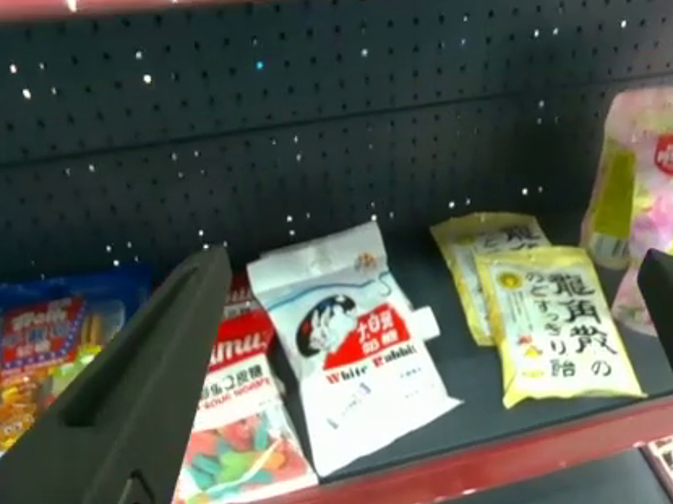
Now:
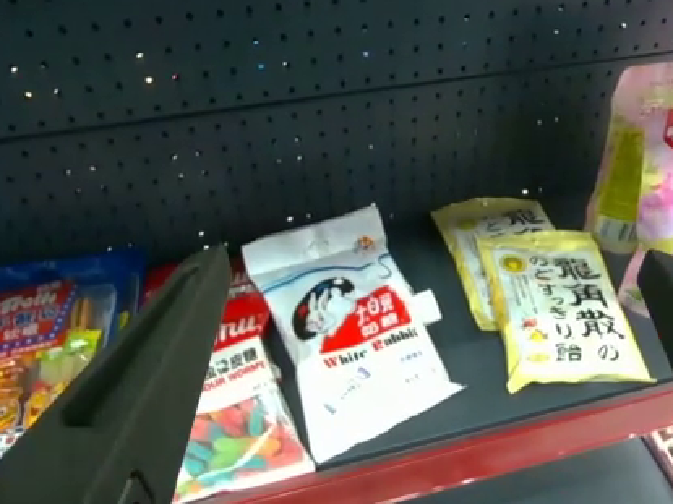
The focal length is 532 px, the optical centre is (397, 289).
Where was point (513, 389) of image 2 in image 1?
[509, 404]
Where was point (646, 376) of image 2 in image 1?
[638, 391]
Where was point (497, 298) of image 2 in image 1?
[493, 314]
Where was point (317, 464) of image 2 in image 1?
[320, 477]
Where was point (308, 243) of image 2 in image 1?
[311, 261]
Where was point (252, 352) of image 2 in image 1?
[257, 369]
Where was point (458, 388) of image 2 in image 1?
[456, 403]
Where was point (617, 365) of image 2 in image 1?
[609, 380]
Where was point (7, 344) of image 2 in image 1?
[20, 360]
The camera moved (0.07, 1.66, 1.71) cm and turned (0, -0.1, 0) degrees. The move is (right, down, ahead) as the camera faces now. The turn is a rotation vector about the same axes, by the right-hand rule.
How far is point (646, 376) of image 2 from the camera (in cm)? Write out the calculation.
Match in image 1: (638, 391)
Lens distortion: small
Without the rotation = (638, 391) rotated by (0, 0.1, 0) degrees = (639, 391)
Parallax in y = 391 - 376 = 15 px
Pixels from centre = 391 - 289 = 102 px
Depth = (focal length * move down - pixels from centre * move ahead) / parallax = (532 * 1.66 - 102 * 1.71) / 15 = (883.12 - 174.42) / 15 = 708.7 / 15 = 47.2 cm
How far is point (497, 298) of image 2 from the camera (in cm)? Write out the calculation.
Match in image 1: (493, 314)
Lens distortion: small
Without the rotation = (493, 314) rotated by (0, 0.1, 0) degrees = (494, 314)
Parallax in y = 314 - 298 = 16 px
Pixels from centre = 314 - 289 = 25 px
Depth = (focal length * move down - pixels from centre * move ahead) / parallax = (532 * 1.66 - 25 * 1.71) / 16 = (883.12 - 42.75) / 16 = 840.37 / 16 = 52.5 cm
